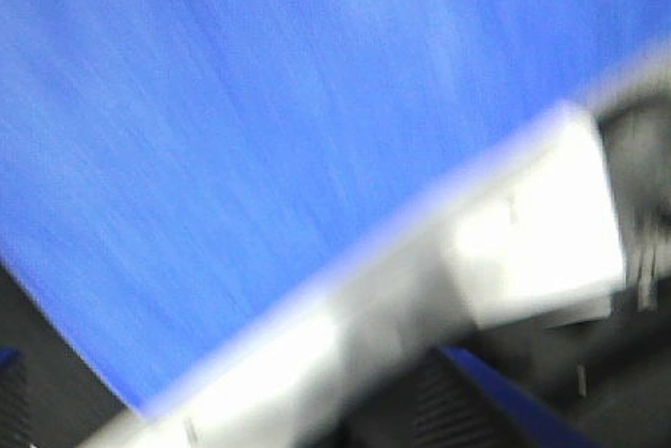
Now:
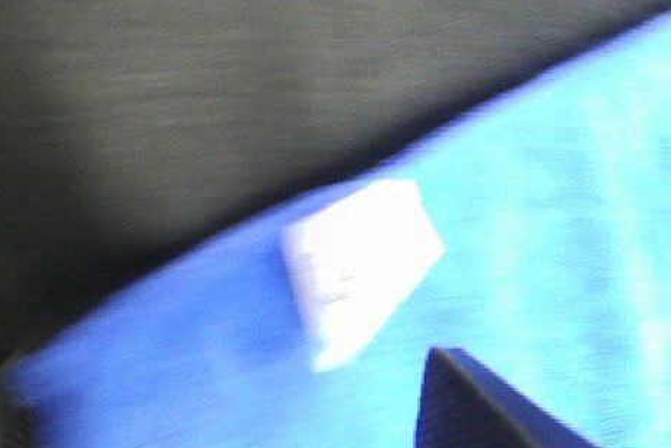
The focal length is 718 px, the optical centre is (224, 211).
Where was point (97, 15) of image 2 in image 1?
out of view
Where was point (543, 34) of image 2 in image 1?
out of view
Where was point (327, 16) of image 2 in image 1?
out of view
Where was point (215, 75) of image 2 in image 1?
out of view
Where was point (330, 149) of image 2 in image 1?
out of view
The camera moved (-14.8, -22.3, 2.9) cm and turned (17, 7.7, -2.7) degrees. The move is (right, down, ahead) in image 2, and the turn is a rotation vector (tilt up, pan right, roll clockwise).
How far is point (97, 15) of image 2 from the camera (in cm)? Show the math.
In image 1: out of view, so can't triangulate
Depth ≈ 12.0 cm
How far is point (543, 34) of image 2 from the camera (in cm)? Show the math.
In image 1: out of view, so can't triangulate
Depth ≈ 16.4 cm
